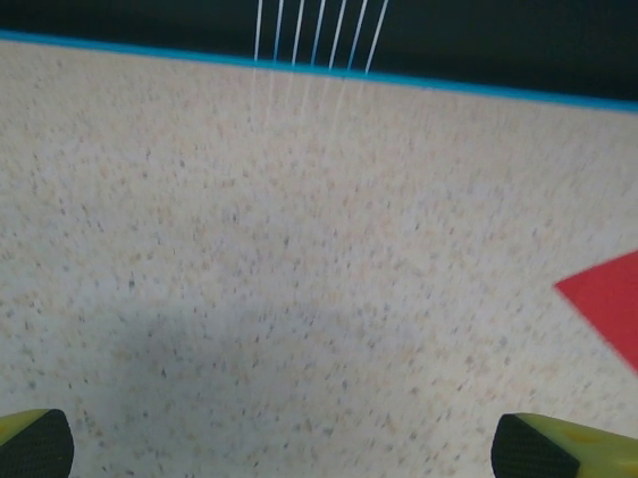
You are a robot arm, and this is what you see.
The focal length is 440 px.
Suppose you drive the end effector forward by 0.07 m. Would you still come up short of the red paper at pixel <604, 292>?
yes
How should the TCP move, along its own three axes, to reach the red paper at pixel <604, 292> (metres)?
It's 0.207 m right, 0.067 m down and 0.181 m forward.
